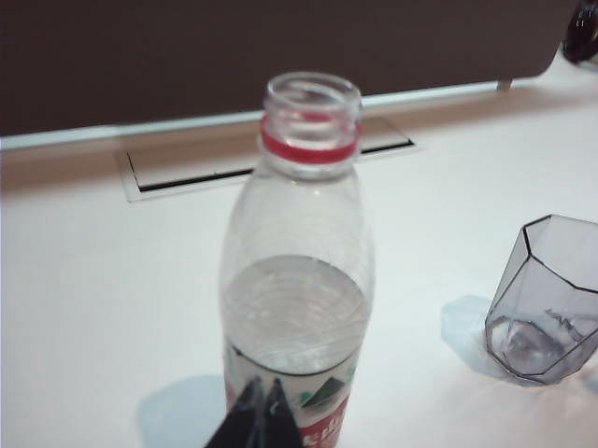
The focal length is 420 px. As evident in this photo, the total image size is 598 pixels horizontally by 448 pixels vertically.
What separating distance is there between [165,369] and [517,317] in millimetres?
246

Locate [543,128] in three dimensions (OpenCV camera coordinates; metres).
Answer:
(0.384, -0.158, 0.693)

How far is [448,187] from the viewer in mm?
522

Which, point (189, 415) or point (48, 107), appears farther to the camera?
point (48, 107)

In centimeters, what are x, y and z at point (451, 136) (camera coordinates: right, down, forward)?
(21.7, -13.3, 63.8)

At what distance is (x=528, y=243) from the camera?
27.5 centimetres

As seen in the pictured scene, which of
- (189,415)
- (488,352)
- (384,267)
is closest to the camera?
(189,415)

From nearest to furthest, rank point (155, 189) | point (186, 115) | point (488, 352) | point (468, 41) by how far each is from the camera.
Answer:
1. point (488, 352)
2. point (155, 189)
3. point (186, 115)
4. point (468, 41)

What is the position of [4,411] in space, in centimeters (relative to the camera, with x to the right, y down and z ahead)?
(-18.9, 11.6, 26.3)

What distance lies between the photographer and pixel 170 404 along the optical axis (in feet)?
0.906

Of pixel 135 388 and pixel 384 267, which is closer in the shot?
pixel 135 388

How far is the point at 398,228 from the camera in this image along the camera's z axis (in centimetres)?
44.8

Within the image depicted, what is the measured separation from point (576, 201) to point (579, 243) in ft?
0.837

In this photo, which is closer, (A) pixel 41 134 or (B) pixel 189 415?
(B) pixel 189 415

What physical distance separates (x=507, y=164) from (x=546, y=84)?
417mm

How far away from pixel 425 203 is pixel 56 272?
0.376 meters

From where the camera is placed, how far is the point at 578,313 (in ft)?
0.852

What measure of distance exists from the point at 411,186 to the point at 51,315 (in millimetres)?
392

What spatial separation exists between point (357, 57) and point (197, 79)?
0.229m

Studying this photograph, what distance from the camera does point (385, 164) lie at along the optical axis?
21.83 inches

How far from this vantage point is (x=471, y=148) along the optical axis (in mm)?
611

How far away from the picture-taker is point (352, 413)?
0.281 meters

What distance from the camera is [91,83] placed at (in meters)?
0.485
